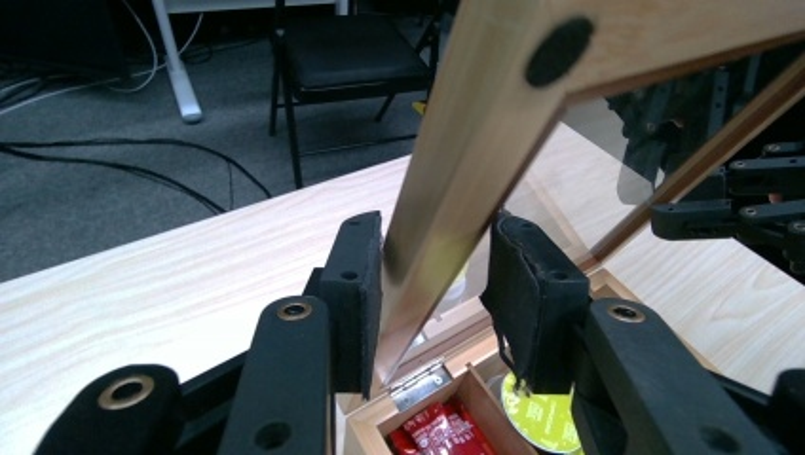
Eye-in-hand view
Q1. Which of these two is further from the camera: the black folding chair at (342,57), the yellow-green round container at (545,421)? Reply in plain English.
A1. I'd go with the black folding chair.

